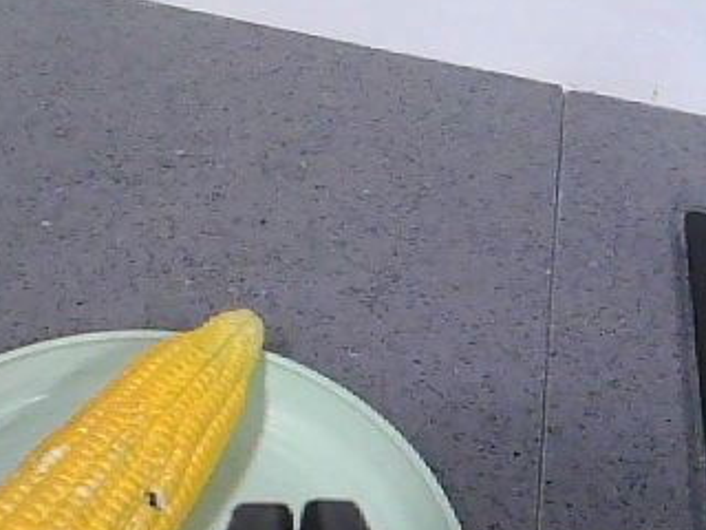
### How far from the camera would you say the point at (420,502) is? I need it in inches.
13.8 in

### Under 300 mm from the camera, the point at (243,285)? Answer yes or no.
no

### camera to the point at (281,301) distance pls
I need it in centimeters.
44.7 cm

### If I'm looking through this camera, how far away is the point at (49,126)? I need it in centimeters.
51.6 cm

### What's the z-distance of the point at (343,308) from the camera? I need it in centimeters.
44.9 cm

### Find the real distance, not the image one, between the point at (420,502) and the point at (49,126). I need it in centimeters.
27.4 cm

